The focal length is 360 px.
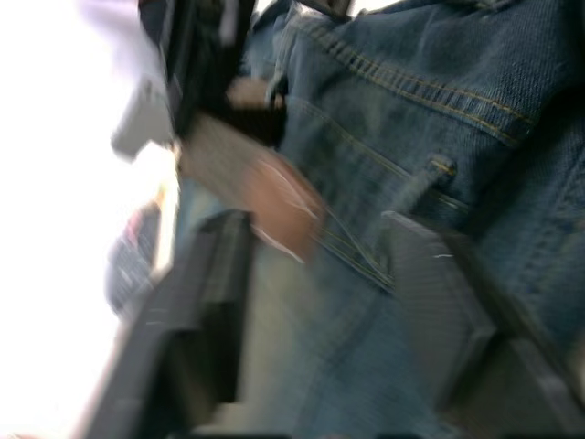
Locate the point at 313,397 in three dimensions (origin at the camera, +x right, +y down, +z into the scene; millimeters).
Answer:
(12, 88, 176)

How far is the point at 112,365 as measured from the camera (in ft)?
0.181

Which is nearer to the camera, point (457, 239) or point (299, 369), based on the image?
point (457, 239)

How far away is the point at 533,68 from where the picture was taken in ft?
0.368

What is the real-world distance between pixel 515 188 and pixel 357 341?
0.092 m

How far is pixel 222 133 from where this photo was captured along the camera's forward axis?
0.163 m

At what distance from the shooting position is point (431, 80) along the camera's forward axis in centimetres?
15.7

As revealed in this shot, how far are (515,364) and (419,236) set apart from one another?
0.031m

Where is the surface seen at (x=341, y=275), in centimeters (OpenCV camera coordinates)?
(2.7, 3.0, 18.7)

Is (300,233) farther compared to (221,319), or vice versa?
(300,233)

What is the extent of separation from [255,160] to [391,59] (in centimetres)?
9.3

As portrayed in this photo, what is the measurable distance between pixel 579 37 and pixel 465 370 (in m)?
0.107

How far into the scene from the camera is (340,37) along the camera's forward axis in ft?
0.685

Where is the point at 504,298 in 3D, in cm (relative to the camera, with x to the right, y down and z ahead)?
(3.7, 1.4, 6.2)

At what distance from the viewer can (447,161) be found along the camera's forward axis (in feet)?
0.439

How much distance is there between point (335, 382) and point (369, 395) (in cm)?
2.3

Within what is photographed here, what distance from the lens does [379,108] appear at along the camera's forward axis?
0.183 m

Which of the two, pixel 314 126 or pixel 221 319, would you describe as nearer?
pixel 221 319

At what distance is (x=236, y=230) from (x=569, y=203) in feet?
0.329

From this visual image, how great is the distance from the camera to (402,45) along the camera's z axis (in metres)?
0.176

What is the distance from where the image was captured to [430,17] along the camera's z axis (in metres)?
0.164

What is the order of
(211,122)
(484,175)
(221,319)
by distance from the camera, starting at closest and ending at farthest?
1. (221,319)
2. (484,175)
3. (211,122)

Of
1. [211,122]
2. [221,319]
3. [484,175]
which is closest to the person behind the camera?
[221,319]
